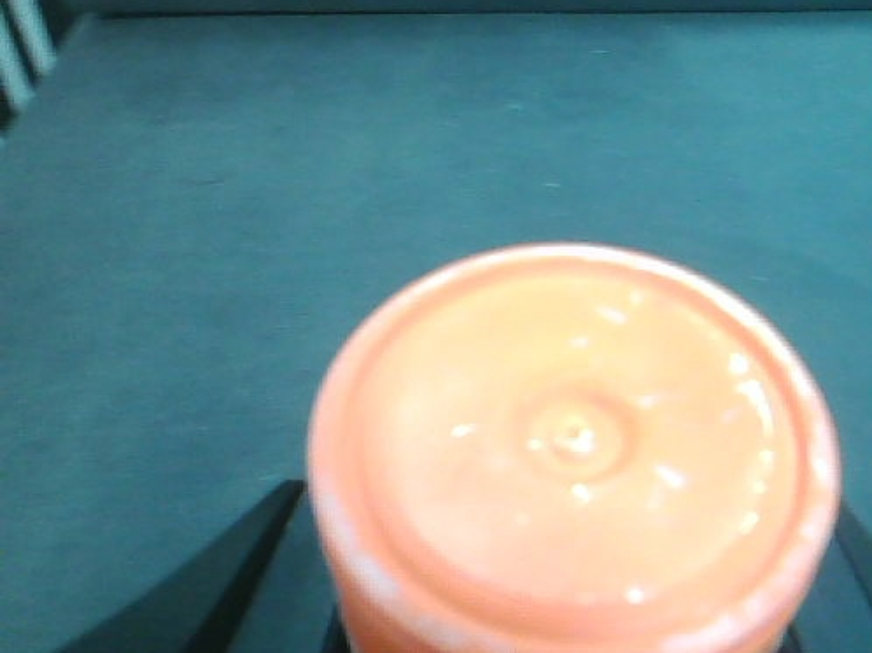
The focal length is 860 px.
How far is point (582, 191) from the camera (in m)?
0.648
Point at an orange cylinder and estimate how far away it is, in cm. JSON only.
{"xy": [573, 457], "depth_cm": 8.8}
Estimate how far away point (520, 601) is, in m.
0.077
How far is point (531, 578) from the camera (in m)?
0.078
